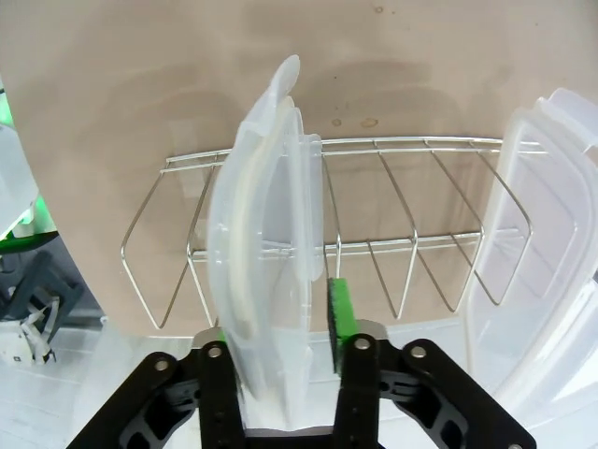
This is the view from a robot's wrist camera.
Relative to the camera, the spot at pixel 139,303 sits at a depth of 33 centimetres.
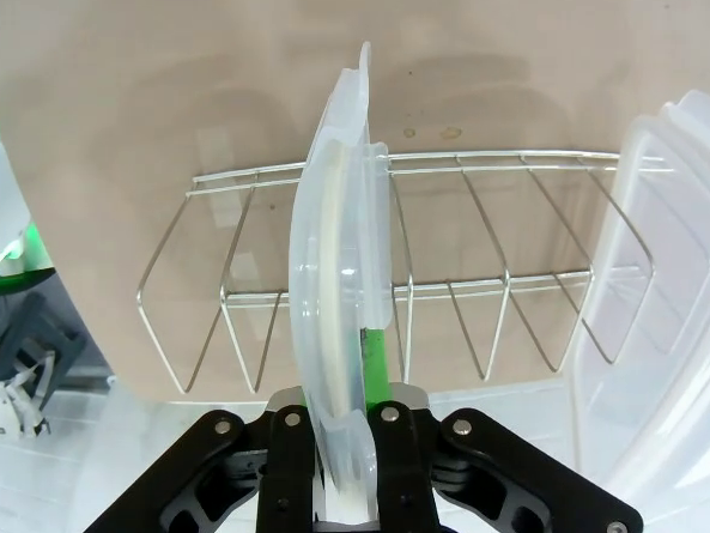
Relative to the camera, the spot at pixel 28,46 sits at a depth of 18 centimetres.
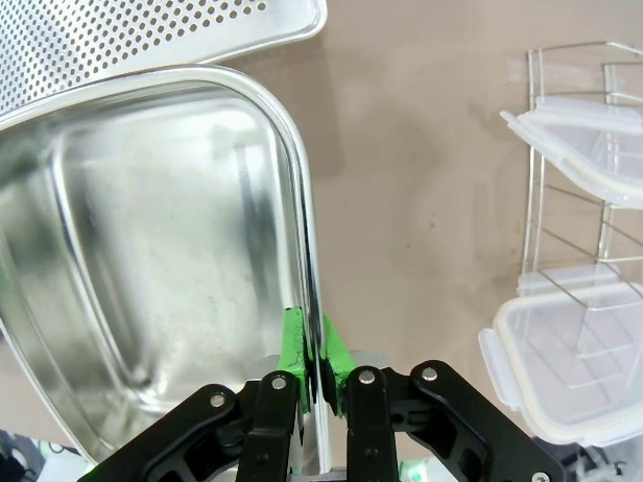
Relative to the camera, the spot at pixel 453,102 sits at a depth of 28 centimetres.
